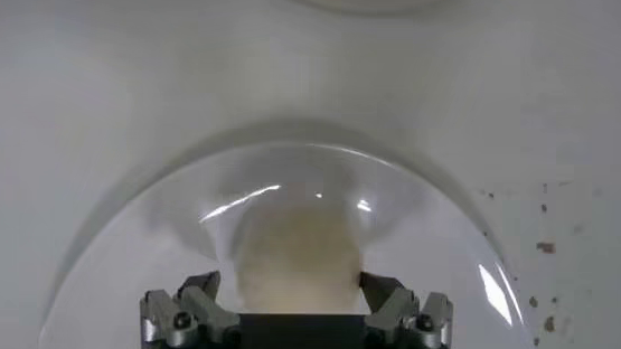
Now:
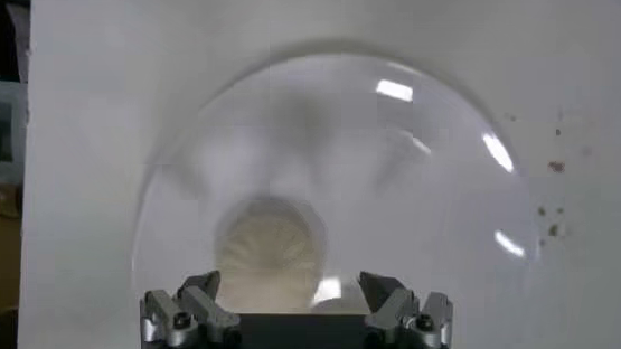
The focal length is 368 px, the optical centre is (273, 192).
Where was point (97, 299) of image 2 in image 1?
out of view
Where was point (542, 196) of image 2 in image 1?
[532, 286]
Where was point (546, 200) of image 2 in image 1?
[537, 291]
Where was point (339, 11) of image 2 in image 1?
[280, 85]
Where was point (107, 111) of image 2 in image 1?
[1, 221]
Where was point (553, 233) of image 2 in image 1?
[550, 326]
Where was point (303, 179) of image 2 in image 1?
[246, 289]
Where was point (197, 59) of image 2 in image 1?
[111, 152]
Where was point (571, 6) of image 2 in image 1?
[542, 66]
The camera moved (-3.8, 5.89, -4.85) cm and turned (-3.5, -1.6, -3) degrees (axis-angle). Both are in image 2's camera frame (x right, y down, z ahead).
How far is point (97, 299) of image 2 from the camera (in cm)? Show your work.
Match in image 1: out of view, so can't triangulate
Depth ≈ 28.5 cm
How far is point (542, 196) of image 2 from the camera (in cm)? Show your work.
Match in image 1: (532, 286)
Lens distortion: small
Corrected for the turn = (532, 286) rotated by (3.5, 1.6, 3) degrees = (539, 278)
Shift in y = 278 − 196 = 82 px
Pixels from centre = 278 − 192 = 86 px
Depth = (focal length × move down − pixels from centre × move ahead) ÷ shift = (368 × 5.89 − 86 × (-4.85)) ÷ 82 = (2167.52 − (-417.1)) ÷ 82 = 2584.62 ÷ 82 = 31.5 cm
